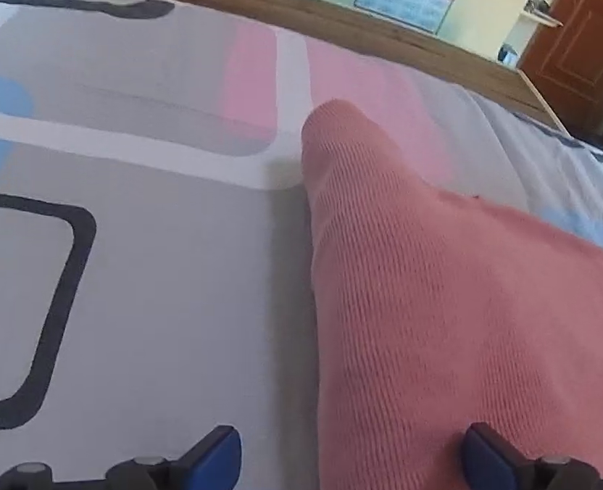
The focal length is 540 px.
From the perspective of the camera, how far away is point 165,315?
191 millimetres

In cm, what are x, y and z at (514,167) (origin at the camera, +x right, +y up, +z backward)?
(15.5, 6.0, -37.5)

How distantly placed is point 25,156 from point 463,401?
21.3 cm

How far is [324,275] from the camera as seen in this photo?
0.188 metres

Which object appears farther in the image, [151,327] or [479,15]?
[479,15]

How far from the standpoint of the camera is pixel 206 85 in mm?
319

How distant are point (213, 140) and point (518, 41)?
2.935 m

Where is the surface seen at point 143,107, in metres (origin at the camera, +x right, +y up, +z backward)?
(-0.087, 0.076, -0.281)

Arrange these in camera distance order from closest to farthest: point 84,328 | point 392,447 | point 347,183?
1. point 392,447
2. point 84,328
3. point 347,183

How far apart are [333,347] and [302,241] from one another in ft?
0.277

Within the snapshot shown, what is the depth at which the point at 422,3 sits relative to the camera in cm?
225.6

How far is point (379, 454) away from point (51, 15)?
1.192 feet

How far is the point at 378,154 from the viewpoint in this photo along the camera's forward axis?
225 mm

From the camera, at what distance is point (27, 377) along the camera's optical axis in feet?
0.513

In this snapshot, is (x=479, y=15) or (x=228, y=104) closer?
(x=228, y=104)

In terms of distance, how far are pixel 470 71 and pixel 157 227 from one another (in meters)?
1.734

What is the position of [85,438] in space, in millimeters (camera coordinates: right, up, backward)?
(-68, -57, -149)

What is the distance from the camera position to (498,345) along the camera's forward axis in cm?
16.8

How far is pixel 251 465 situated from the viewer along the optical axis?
157 mm

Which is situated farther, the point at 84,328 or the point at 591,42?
the point at 591,42

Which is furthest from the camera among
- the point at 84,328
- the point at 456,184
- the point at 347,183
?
the point at 456,184

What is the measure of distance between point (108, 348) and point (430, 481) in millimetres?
113

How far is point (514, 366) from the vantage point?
0.539ft
